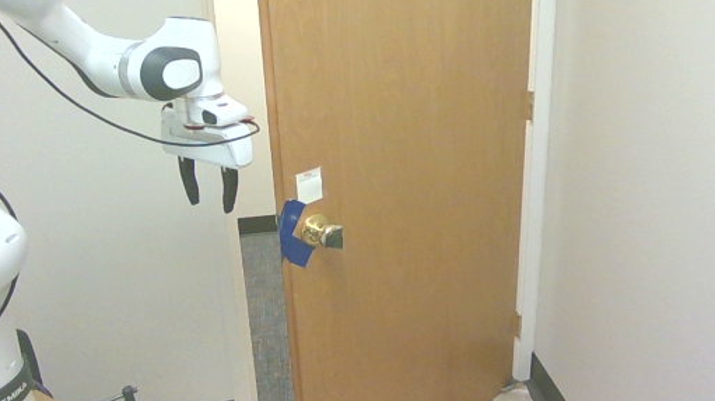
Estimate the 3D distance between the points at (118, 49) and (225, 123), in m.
0.19
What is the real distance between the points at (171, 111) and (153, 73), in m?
0.20
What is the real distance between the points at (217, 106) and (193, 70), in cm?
8.1
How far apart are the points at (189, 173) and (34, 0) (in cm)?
43.4
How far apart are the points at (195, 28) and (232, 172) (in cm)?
25.6
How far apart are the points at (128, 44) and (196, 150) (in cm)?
21.8
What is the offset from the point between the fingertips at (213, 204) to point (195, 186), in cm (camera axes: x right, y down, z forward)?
-3.7, -3.4, 0.7
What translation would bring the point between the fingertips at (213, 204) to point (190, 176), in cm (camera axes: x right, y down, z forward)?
-4.0, -5.3, -0.6
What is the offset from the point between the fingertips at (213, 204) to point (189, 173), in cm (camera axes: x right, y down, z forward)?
-4.1, -5.8, -1.0
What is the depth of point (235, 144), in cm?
92.3
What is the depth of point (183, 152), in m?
0.99
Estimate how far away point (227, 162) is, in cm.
94.7
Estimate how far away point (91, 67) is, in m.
0.84
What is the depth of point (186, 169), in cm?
101.6
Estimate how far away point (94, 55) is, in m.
0.84
